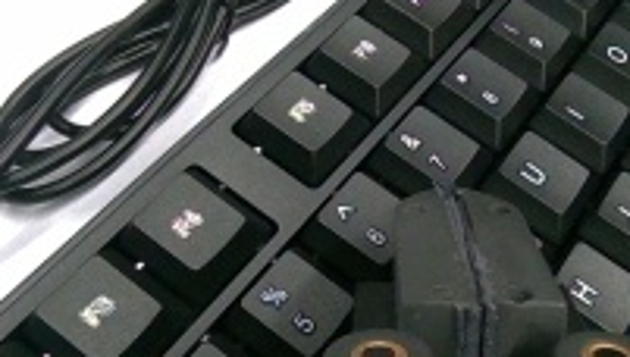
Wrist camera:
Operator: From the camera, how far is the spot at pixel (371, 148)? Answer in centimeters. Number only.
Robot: 12.5
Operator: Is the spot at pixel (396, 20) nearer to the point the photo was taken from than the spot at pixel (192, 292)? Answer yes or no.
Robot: no
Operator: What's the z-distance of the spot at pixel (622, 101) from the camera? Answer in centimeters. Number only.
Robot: 13.4
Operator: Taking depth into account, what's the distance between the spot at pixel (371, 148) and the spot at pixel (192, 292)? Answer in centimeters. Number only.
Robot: 4.1
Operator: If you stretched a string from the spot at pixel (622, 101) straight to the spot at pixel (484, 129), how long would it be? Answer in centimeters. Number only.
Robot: 3.2
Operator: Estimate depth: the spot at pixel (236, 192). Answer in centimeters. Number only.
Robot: 12.0
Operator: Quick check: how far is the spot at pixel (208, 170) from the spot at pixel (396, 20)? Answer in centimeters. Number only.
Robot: 5.0
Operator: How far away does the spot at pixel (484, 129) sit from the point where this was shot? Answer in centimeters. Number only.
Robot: 12.8
